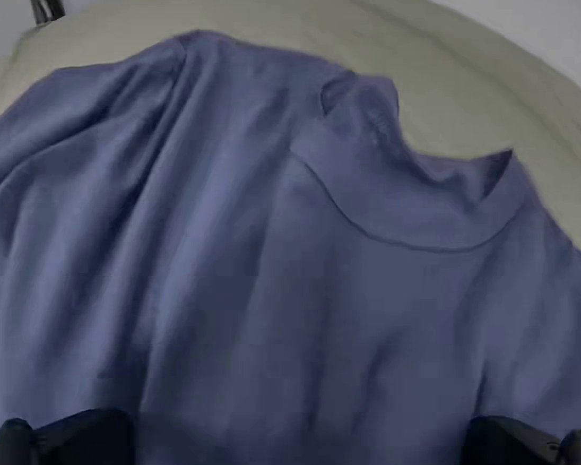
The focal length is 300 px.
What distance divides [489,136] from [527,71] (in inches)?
12.81

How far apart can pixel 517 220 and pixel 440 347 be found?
8.9 centimetres

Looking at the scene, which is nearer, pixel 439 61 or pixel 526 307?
pixel 526 307

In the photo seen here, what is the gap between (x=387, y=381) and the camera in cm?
8.7

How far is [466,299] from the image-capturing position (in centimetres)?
10.9

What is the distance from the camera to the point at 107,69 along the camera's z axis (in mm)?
169

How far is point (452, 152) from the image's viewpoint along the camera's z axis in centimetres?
15.7

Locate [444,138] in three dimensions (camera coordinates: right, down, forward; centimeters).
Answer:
(9.1, -5.9, 16.1)

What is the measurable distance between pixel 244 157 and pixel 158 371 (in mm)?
95

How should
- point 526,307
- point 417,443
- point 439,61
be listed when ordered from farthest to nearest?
1. point 439,61
2. point 526,307
3. point 417,443

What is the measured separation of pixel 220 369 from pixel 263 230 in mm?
56

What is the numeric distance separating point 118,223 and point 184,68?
113 millimetres

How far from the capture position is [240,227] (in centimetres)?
11.8

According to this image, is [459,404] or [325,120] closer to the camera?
[459,404]

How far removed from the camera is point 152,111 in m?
0.149

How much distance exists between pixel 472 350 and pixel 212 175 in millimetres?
130

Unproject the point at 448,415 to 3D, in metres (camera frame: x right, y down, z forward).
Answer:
(0.057, 0.064, 0.084)

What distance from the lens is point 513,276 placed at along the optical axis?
114mm

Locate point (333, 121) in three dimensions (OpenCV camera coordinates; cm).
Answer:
(2.2, -5.9, 15.3)

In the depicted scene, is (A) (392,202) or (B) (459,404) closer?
(B) (459,404)

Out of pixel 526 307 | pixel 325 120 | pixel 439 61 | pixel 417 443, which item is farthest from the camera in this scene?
pixel 439 61

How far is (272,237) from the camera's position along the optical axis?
0.391 feet

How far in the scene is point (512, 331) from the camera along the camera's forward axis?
3.70 inches
